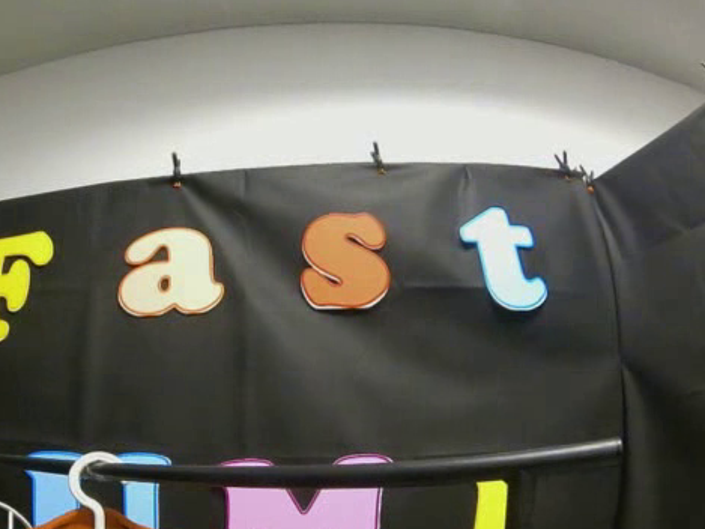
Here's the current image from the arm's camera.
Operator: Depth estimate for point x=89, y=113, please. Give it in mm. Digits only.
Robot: 1624
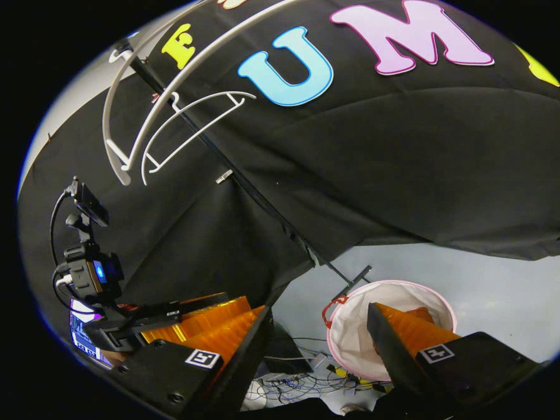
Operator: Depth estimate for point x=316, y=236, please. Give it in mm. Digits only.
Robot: 1115
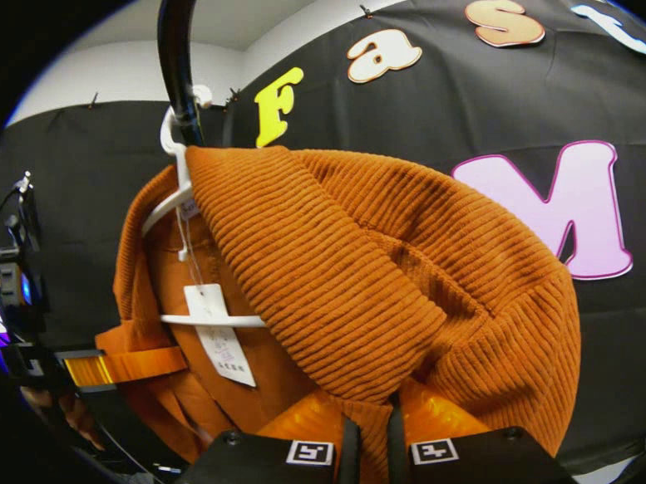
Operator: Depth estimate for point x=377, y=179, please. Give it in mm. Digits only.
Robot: 98
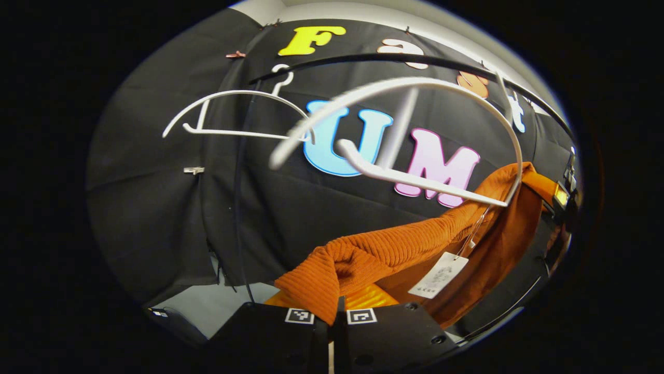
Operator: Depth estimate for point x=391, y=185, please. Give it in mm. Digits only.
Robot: 588
